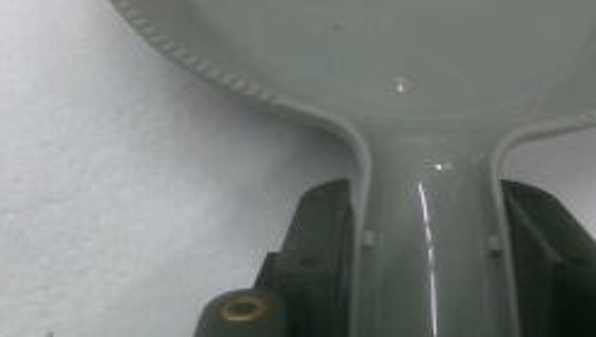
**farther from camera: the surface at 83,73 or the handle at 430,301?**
The surface at 83,73 is the more distant one.

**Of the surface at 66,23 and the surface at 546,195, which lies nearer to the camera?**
Pretty sure it's the surface at 546,195.

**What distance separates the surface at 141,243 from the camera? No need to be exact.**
13cm, roughly.

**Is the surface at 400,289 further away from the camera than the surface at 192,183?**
No

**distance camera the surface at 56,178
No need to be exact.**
14cm.

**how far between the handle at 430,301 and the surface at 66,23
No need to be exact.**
I get 13cm.

